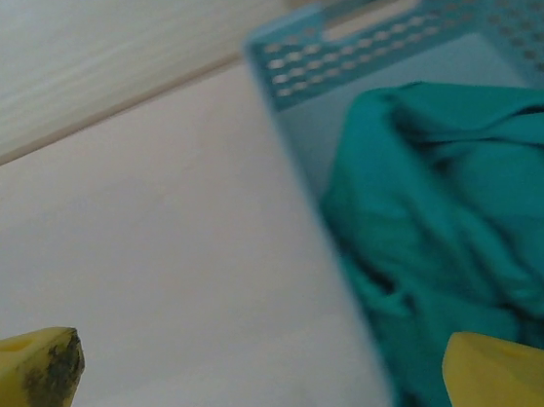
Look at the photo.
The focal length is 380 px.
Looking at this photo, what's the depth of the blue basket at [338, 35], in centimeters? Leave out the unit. 31.1
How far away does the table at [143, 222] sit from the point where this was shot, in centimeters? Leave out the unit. 33.2
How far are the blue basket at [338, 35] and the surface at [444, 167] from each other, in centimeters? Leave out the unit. 16.1
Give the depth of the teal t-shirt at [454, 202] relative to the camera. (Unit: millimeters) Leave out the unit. 191
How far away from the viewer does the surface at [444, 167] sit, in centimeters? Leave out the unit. 20.6
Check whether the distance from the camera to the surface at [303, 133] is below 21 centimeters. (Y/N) N
